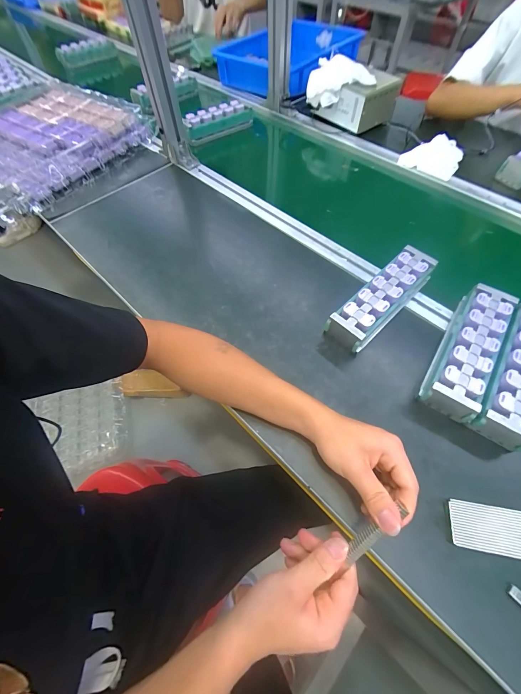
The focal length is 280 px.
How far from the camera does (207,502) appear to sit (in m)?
0.450

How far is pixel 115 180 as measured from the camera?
61.7 cm

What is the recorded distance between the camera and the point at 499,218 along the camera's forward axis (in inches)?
22.76

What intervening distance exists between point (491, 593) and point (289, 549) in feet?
0.637

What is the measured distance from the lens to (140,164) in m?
0.648

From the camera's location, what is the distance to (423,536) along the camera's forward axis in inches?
11.60

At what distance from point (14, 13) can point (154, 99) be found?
1619mm

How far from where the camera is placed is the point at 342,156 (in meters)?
0.735

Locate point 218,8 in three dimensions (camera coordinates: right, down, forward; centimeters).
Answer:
(-15.0, -123.4, 101.4)

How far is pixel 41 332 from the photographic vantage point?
22.6cm

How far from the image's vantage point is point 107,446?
963 mm

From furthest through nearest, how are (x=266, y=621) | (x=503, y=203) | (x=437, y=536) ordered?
(x=503, y=203) → (x=437, y=536) → (x=266, y=621)

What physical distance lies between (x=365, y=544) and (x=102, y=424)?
982mm

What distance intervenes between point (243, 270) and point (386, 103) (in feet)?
1.852

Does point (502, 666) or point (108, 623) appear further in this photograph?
point (108, 623)

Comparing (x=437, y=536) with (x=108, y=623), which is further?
(x=108, y=623)

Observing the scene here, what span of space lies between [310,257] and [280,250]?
0.056 metres

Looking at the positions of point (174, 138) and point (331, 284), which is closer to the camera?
point (331, 284)

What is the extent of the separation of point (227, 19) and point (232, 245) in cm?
111.3

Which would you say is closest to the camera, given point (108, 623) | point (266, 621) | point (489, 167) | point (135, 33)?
point (266, 621)

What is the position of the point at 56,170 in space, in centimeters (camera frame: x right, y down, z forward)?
(-41.5, -36.2, 58.2)

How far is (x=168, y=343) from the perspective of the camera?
32.9 cm

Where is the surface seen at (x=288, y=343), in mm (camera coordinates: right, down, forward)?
(42, -5, 409)
